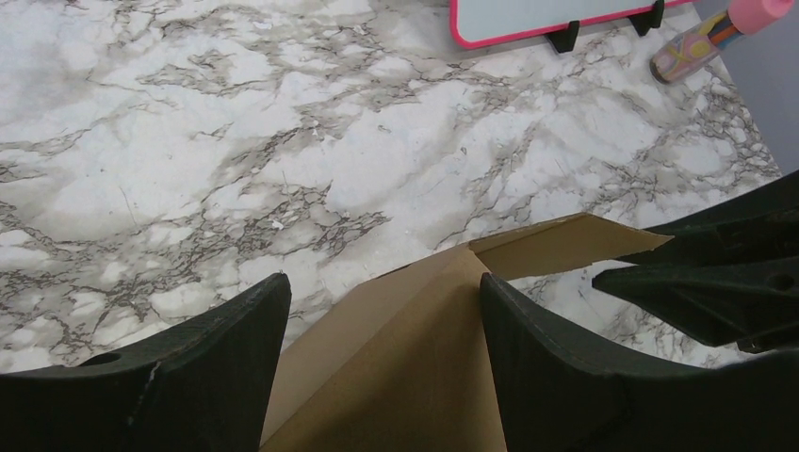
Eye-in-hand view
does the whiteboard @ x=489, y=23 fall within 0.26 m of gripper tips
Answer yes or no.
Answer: no
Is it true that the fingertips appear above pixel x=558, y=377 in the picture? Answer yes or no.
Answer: yes
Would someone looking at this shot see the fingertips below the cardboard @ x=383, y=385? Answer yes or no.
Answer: no
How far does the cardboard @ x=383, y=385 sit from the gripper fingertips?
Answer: about 4 cm
